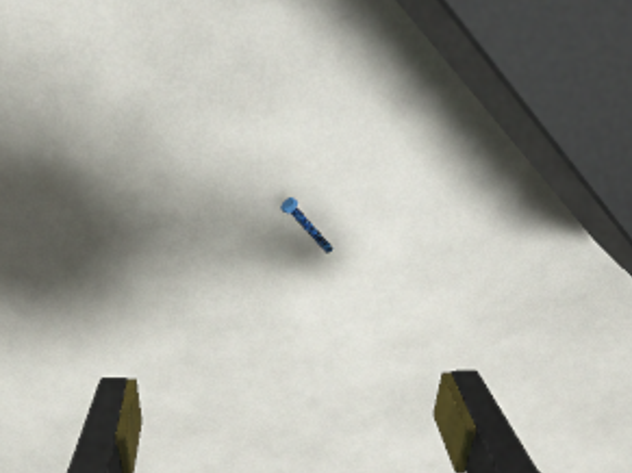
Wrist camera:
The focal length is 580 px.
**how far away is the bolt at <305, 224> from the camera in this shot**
180 millimetres

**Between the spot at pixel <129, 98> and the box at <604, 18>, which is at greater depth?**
the spot at pixel <129, 98>

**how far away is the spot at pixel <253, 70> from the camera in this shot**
155 millimetres

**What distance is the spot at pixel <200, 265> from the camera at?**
187 millimetres

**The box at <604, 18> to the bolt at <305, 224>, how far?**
101 millimetres

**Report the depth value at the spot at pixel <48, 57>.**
144 millimetres

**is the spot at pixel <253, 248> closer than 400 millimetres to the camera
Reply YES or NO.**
YES

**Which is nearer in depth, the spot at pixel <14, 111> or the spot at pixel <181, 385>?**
the spot at pixel <14, 111>

